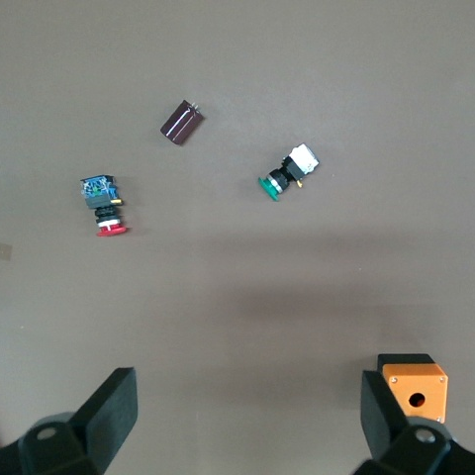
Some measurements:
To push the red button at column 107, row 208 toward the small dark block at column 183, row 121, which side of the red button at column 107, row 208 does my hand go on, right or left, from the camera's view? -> Left
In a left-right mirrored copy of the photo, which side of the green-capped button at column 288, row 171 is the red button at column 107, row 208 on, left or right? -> Right
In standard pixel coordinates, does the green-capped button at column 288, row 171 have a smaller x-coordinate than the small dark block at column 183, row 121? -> No
